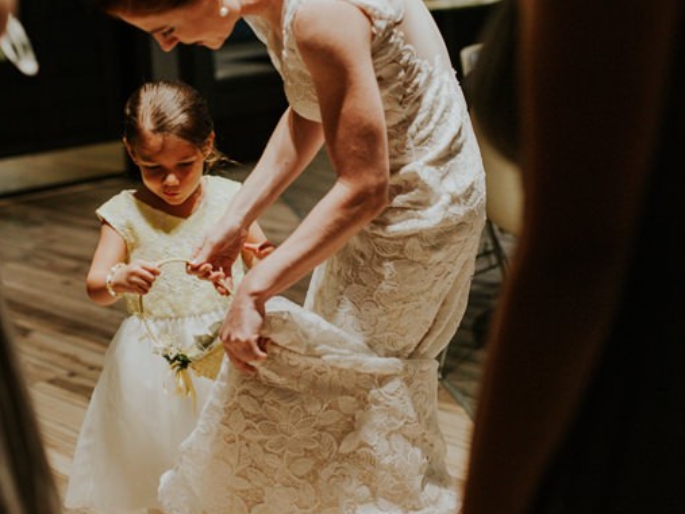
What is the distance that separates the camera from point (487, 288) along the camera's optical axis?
495 centimetres

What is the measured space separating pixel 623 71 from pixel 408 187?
1.32 meters

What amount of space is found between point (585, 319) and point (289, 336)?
1280mm

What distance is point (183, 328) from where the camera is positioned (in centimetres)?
263

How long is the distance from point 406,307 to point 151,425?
0.77 m

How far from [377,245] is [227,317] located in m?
0.31

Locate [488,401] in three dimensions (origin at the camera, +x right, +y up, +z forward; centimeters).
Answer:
(11, -11, 85)

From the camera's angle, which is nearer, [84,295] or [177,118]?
[177,118]

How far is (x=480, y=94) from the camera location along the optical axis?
96 centimetres

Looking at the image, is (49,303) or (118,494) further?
(49,303)

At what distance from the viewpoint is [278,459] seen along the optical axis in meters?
2.17

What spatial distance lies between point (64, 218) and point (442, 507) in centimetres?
469

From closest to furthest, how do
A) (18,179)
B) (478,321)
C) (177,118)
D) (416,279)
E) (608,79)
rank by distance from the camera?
(608,79) < (416,279) < (177,118) < (478,321) < (18,179)

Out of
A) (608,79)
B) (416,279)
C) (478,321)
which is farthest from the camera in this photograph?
(478,321)

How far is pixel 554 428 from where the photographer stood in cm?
84

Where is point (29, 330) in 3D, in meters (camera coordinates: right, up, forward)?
(-1.24, -0.29, 4.55)

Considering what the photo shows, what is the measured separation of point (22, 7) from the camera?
718 cm

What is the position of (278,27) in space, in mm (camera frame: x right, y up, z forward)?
(-113, 407, 2037)

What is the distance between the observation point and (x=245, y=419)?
7.13ft

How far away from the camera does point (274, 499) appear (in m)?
2.19

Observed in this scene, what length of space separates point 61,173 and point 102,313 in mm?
3219

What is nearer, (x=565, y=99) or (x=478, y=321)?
(x=565, y=99)

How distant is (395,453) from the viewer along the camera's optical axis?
7.08 ft
